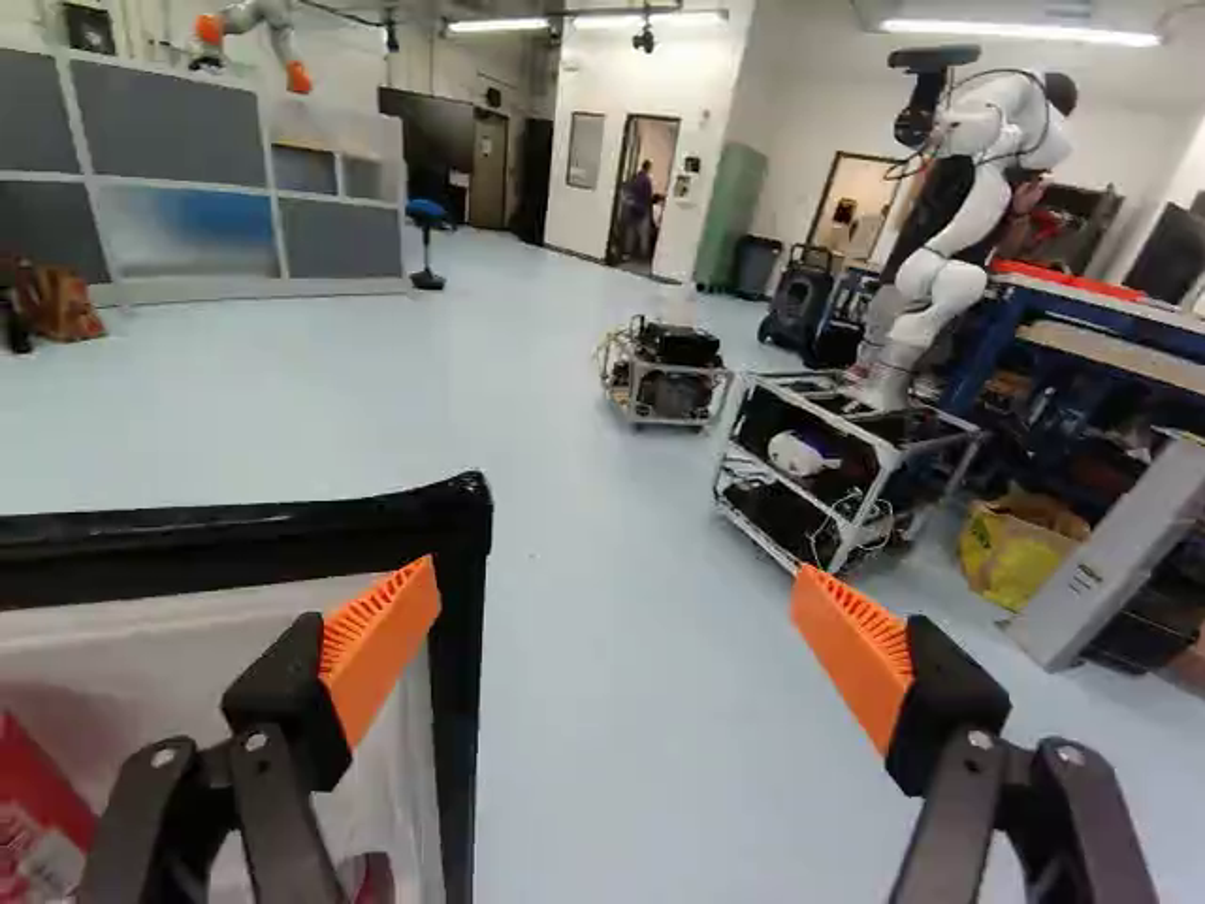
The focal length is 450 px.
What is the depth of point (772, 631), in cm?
125.6
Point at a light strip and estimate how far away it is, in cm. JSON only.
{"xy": [900, 27], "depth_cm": 471.2}
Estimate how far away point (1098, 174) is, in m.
4.218
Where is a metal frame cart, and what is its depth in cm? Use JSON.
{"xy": [851, 509], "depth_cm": 135.2}
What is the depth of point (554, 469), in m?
1.800
